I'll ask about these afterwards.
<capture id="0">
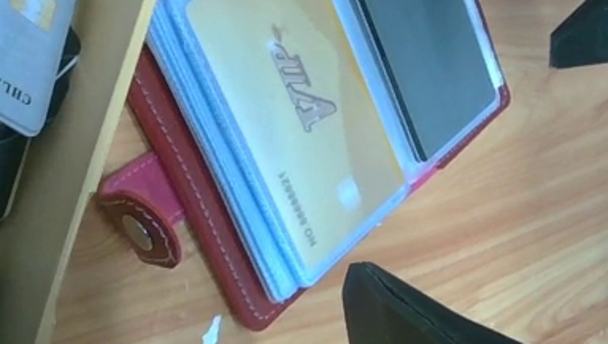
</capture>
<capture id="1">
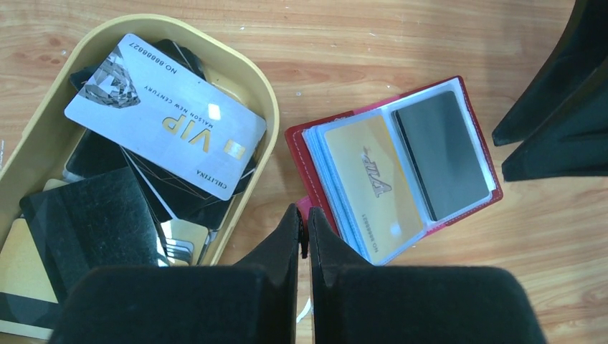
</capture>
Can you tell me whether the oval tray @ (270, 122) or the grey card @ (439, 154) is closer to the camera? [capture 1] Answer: oval tray
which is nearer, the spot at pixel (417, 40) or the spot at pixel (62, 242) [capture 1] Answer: spot at pixel (62, 242)
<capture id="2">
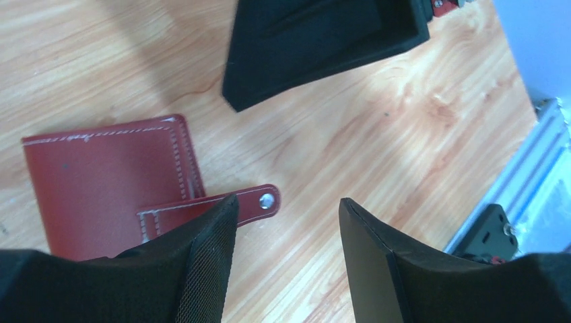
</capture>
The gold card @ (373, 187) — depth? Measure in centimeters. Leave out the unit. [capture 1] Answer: 20.6
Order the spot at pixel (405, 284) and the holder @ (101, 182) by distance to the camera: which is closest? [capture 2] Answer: spot at pixel (405, 284)
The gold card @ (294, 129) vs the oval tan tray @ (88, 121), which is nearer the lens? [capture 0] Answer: oval tan tray
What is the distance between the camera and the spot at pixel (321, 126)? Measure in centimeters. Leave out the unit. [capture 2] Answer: 22.9
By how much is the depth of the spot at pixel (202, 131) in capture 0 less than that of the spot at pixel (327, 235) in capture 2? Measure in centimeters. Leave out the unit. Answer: 4.6
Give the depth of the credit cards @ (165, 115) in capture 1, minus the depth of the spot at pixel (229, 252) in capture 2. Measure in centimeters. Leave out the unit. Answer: 3.1
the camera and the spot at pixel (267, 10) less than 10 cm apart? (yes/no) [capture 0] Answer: no
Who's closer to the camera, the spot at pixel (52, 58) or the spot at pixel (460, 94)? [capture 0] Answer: spot at pixel (52, 58)
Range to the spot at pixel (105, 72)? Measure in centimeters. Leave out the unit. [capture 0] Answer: 13.7
